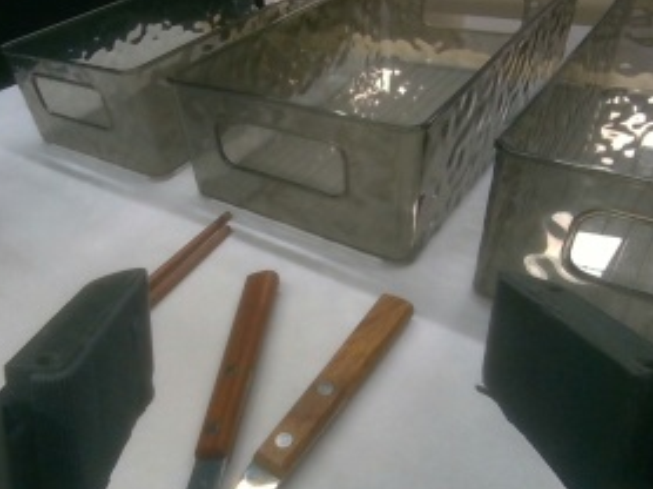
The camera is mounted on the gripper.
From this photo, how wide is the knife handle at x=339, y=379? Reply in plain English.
I'd estimate 1.5 centimeters.
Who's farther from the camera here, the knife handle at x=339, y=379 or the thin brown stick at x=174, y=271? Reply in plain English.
It's the thin brown stick.
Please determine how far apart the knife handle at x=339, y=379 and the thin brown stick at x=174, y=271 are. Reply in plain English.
approx 11.6 centimeters
